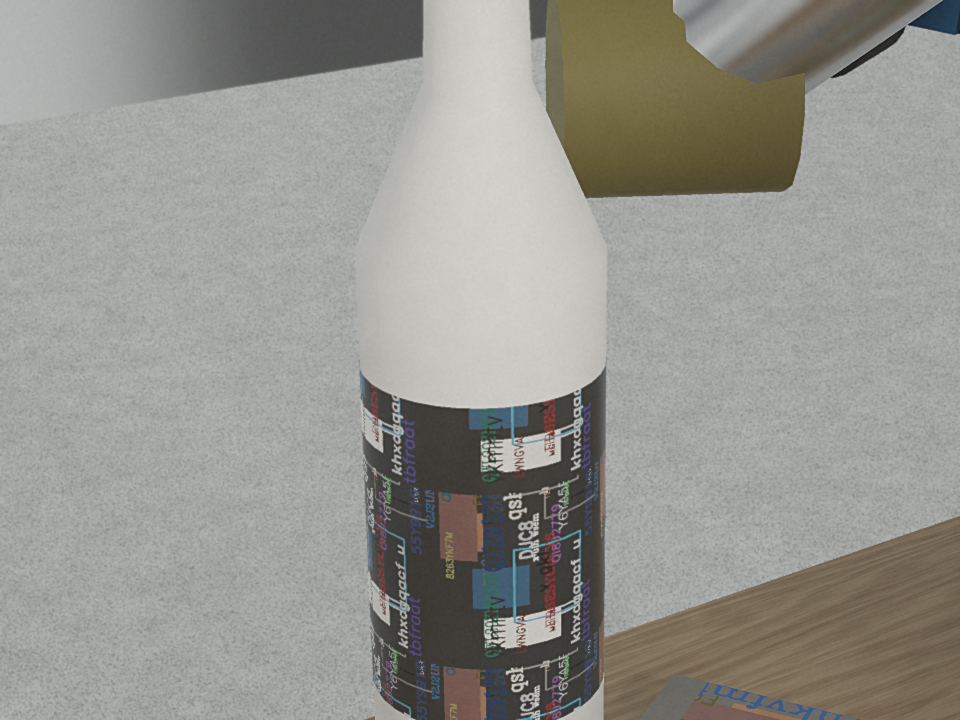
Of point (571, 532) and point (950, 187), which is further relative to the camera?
point (950, 187)

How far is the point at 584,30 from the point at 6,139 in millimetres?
4111

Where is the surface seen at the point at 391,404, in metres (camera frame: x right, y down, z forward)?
(-0.026, 0.013, 0.584)

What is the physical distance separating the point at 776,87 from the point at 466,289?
213mm

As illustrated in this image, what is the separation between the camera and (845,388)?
3.19 metres

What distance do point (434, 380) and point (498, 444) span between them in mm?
27

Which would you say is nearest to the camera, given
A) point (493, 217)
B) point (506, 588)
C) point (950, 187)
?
point (493, 217)

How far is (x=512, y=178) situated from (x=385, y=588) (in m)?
0.14

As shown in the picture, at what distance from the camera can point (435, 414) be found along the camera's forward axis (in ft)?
1.89

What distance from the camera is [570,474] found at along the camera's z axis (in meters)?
0.59

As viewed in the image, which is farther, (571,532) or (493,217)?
(571,532)

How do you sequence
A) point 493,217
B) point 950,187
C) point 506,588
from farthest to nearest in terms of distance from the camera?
1. point 950,187
2. point 506,588
3. point 493,217

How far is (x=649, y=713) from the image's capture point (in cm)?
67.6

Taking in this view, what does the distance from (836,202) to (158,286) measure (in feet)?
4.63

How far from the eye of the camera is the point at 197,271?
3766mm

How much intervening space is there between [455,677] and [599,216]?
3.46 metres

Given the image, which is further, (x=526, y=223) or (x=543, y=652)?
(x=543, y=652)

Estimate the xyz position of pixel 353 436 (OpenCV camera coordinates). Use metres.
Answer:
(-0.195, 0.118, 3.050)

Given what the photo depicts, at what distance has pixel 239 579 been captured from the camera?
2630 millimetres

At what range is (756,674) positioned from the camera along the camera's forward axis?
0.72 metres

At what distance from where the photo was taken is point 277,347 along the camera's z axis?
339.8cm

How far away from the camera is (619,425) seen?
3071 mm

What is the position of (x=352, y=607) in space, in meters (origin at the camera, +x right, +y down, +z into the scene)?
(-0.165, 0.320, 2.555)
